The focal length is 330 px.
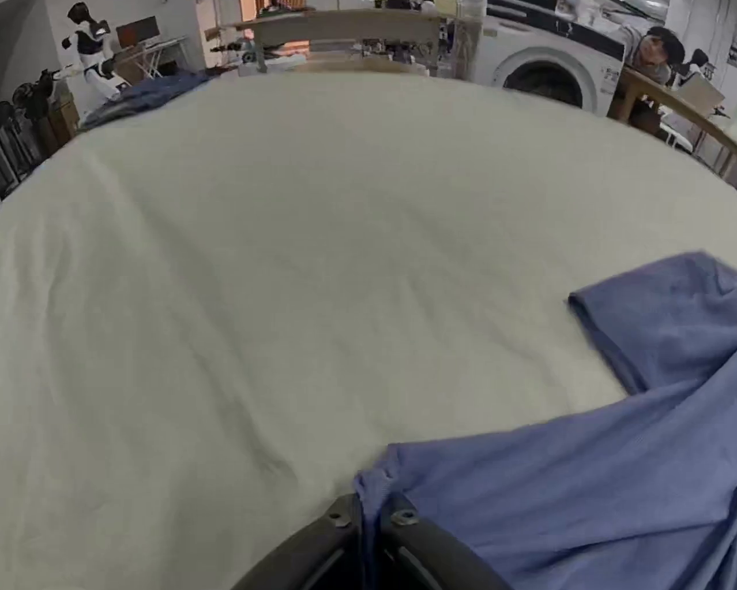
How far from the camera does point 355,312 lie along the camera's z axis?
0.172 meters

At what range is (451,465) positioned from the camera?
0.430ft

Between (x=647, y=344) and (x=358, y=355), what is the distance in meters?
0.180

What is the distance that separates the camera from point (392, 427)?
0.132 metres

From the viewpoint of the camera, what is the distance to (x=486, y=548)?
0.349ft

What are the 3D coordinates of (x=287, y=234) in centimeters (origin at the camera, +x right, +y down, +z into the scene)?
(-5.4, -4.1, 21.5)

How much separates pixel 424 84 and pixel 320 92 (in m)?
0.232

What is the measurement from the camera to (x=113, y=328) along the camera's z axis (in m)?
0.161

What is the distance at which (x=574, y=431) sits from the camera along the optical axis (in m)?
0.140

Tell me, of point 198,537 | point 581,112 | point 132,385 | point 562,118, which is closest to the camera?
point 198,537

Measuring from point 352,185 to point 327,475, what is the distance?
21.7cm

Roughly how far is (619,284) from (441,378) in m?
0.162

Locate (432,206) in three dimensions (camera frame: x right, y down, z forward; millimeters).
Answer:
(48, -68, 244)

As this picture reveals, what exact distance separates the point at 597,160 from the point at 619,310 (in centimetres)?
34.9

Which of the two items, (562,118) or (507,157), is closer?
(507,157)

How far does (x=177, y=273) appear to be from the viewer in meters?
0.191

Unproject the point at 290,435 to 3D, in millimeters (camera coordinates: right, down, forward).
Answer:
(-33, 59, 127)

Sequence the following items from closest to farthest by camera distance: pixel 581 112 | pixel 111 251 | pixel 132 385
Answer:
pixel 132 385, pixel 111 251, pixel 581 112

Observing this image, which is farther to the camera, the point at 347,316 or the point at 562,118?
the point at 562,118

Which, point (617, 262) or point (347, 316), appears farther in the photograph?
point (617, 262)

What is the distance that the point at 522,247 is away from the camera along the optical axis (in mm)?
219

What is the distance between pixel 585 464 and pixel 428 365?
0.100 meters

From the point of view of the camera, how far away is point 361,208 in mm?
238
